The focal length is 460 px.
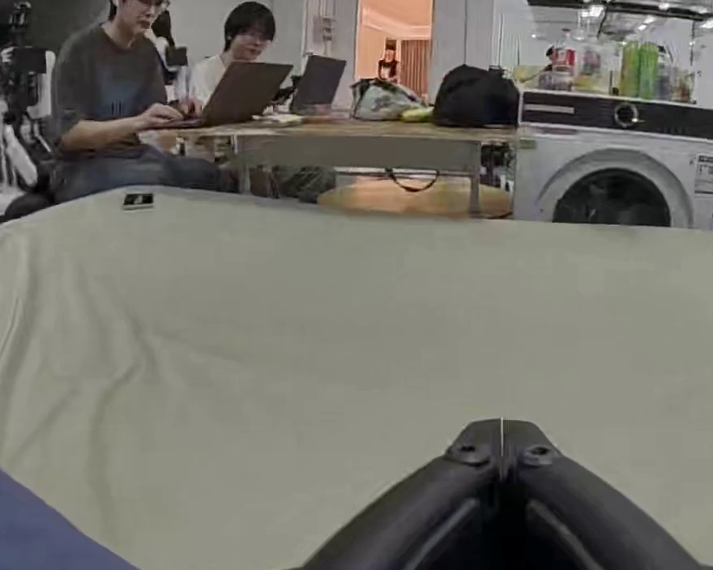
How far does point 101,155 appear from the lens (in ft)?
4.581

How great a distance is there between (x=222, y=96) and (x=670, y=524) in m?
1.279

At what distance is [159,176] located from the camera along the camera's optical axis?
1.363 meters

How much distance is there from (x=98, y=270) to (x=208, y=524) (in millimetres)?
521

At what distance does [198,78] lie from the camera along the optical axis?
169.3 centimetres

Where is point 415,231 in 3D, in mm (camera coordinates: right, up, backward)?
(105, 97, -829)

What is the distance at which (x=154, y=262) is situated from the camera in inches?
27.24

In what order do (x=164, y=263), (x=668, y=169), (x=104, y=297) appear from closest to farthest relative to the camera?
(x=104, y=297) < (x=164, y=263) < (x=668, y=169)

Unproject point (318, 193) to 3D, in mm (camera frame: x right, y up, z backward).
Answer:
(-167, 370, -1904)

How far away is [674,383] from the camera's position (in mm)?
338

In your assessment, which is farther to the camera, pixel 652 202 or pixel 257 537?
pixel 652 202

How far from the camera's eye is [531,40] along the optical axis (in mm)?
6703

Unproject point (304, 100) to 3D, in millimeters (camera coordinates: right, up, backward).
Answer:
(-196, 592, -1450)

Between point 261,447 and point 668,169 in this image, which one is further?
point 668,169

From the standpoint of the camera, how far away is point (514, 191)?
1.199 metres

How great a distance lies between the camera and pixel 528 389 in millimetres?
367

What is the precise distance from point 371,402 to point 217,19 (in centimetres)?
594.8

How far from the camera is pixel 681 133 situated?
93.7cm

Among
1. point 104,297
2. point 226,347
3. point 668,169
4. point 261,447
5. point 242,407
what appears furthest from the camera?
point 668,169

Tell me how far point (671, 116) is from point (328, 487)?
46.88 inches

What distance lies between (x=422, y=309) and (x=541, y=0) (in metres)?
8.074

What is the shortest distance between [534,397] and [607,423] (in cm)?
6.6
